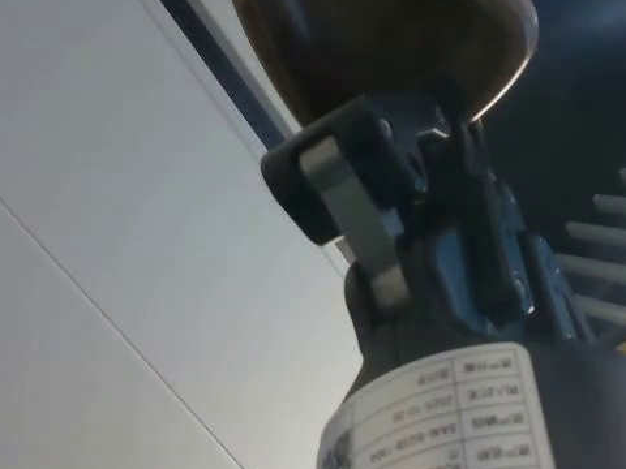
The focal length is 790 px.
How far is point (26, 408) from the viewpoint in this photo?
133.2cm

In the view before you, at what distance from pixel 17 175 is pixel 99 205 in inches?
5.22

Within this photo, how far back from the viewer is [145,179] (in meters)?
1.33

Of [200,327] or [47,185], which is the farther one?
[200,327]

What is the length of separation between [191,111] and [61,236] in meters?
0.29

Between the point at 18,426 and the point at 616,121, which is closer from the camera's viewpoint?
the point at 18,426

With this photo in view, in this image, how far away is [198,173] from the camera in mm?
1369

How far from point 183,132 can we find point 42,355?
17.12 inches

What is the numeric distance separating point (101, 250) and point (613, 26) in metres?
3.19

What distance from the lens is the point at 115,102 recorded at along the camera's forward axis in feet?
4.22

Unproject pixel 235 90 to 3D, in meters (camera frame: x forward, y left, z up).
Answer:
(1.631, 0.159, 0.296)

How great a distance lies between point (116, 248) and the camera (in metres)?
1.34

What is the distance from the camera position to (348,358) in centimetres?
159.0

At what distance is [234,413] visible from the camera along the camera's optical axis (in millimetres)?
1501

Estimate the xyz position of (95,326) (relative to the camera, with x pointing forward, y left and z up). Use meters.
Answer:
(1.356, 0.366, -0.155)

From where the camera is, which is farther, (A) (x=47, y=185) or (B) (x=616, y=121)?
(B) (x=616, y=121)

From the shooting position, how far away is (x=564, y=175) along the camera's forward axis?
3.89 m

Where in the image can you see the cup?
(371, 8)
